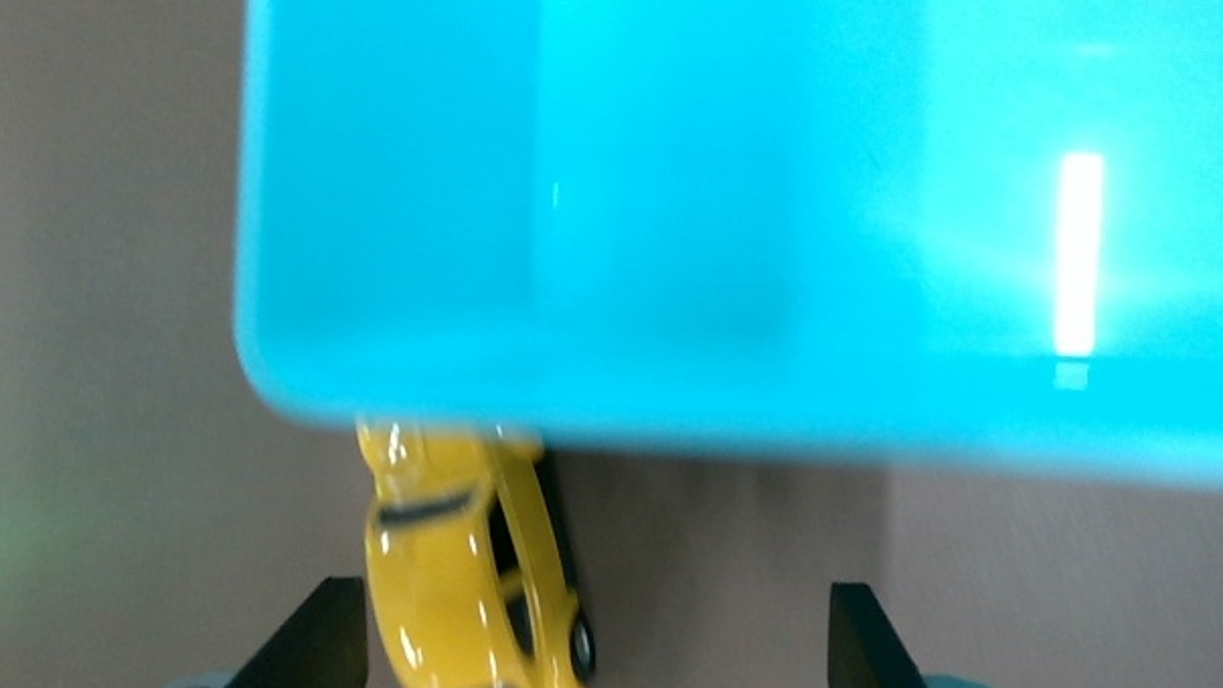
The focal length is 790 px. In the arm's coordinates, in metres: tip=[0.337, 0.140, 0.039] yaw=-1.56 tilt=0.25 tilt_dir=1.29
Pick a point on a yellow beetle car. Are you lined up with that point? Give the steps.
Yellow beetle car: pixel (488, 642)
Going straight down, the gripper lands at: (661, 520)
Error right in the image ≈ -0.036 m
Error up in the image ≈ -0.024 m
Image right, in the arm's axes = (cos(yaw), sin(yaw)) = (cos(-1.56), sin(-1.56)) = (0.011, -1.000)
Image up, in the arm's axes = (-sin(yaw), cos(yaw)) = (1.000, 0.011)
Move = error right × image right + error up × image up = -0.036 × (0.011, -1.000) + (-0.024) × (1.000, 0.011) = (-0.024, 0.036) m
New position = tip + move = (0.337, 0.140) + (-0.024, 0.036) = (0.313, 0.176) m
Length of the move = √((-0.024)² + 0.036²) = 0.043 m
Lined up (within 0.02 m)? 0.043 ≥ 0.02, so no
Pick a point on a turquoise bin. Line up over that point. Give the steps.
Turquoise bin: pixel (802, 132)
Going straight down, the gripper lands at: (661, 520)
Error right in the image ≈ 0.041 m
Error up in the image ≈ 0.105 m
Image right, in the arm's axes = (cos(yaw), sin(yaw)) = (cos(-1.56), sin(-1.56)) = (0.011, -1.000)
Image up, in the arm's axes = (-sin(yaw), cos(yaw)) = (1.000, 0.011)
Move = error right × image right + error up × image up = 0.041 × (0.011, -1.000) + 0.105 × (1.000, 0.011) = (0.105, -0.040) m
New position = tip + move = (0.337, 0.140) + (0.105, -0.040) = (0.442, 0.100) m
Length of the move = √(0.105² + (-0.040)²) = 0.112 m
Lined up to begin with (within 0.02 m)? 0.112 ≥ 0.02, so no
